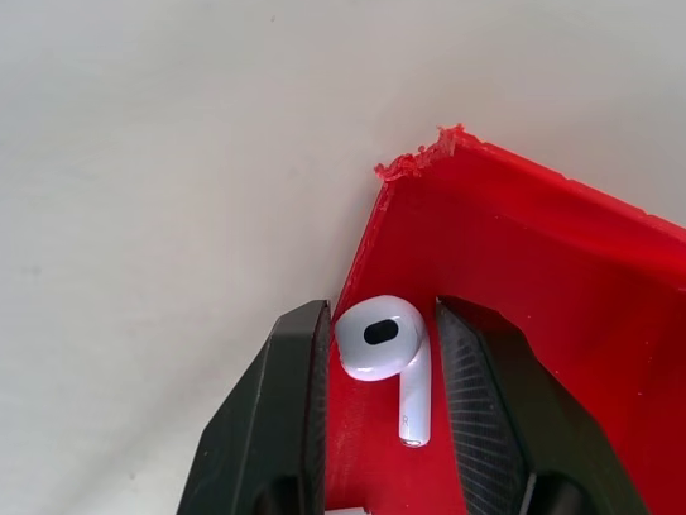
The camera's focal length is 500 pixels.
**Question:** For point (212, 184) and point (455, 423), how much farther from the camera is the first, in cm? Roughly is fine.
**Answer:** 2 cm

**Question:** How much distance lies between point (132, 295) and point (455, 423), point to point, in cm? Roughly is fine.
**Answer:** 7 cm

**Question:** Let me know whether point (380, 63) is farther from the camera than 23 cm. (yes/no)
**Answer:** no

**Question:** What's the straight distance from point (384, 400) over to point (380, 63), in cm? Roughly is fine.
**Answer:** 7 cm

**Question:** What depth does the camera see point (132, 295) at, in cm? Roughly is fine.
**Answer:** 10 cm

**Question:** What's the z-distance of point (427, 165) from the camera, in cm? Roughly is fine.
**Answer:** 10 cm

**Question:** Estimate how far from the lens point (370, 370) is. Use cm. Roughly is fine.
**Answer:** 9 cm

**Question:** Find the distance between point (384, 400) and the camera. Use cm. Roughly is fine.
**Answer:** 11 cm

